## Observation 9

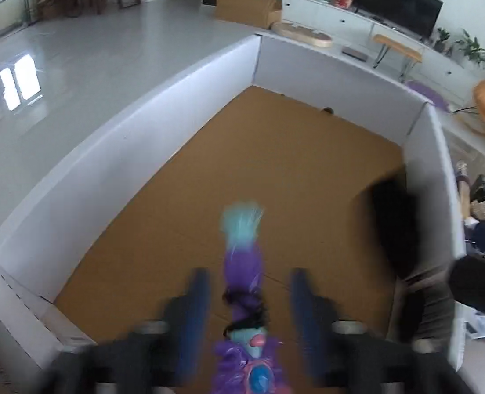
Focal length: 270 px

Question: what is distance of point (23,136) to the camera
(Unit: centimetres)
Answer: 117.1

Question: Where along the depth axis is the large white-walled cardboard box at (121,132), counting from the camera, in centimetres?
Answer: 22.7

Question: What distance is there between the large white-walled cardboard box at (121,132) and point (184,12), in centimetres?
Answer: 333.0

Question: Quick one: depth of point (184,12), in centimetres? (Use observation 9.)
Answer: 266.7

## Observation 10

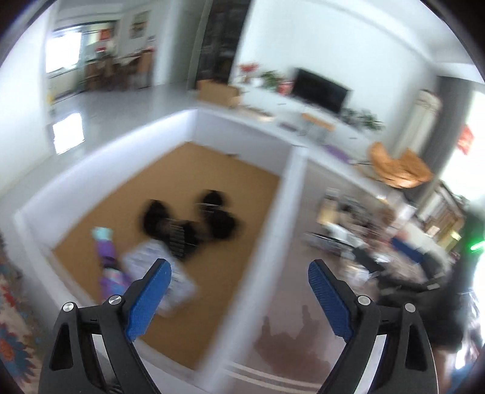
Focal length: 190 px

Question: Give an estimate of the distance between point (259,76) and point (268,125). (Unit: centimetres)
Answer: 97.5

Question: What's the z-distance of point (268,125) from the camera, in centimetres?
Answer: 233.9

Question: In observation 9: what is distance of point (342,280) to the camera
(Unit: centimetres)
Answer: 25.2

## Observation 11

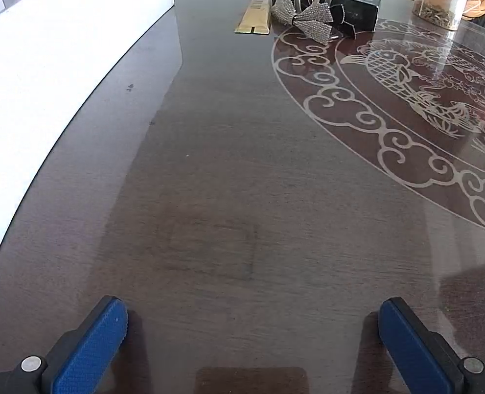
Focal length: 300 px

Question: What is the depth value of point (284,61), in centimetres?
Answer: 23.1

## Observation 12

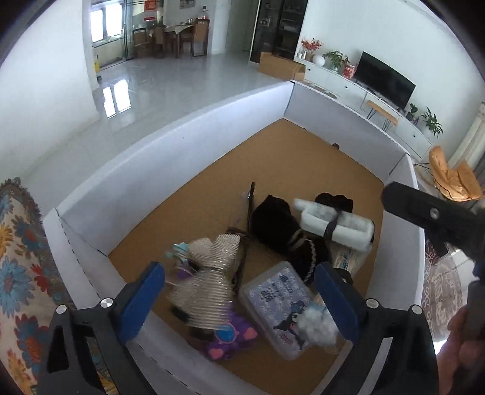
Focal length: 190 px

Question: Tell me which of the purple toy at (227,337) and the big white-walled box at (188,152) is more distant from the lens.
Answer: big white-walled box

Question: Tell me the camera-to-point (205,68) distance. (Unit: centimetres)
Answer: 219.0

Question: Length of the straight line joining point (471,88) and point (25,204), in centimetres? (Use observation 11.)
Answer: 38.7

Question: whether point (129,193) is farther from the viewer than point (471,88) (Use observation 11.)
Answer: nope

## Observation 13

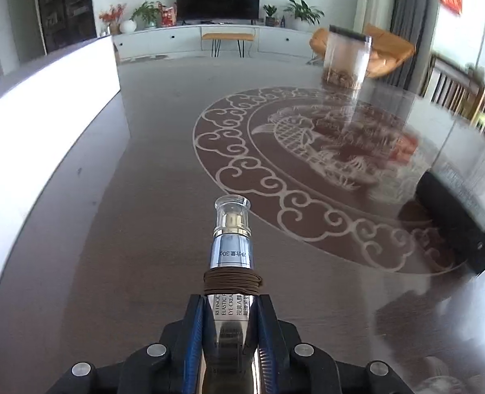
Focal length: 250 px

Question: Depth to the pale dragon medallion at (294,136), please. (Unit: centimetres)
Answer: 25.1

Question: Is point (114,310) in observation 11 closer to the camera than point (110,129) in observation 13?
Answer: yep

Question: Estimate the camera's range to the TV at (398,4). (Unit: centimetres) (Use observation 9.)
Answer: 184.7

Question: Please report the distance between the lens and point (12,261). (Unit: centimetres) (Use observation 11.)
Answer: 12.8

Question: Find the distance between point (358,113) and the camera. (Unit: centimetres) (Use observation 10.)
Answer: 213.7

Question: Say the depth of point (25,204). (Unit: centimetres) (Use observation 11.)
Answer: 15.1

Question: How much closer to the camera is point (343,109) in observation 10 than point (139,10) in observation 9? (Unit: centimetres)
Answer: 54.9

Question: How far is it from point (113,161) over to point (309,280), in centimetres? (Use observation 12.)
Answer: 22.8

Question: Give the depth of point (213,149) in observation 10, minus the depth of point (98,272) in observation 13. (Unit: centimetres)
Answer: 35.6

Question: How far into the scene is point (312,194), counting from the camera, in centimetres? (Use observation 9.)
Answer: 32.3

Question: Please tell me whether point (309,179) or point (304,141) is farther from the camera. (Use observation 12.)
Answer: point (304,141)

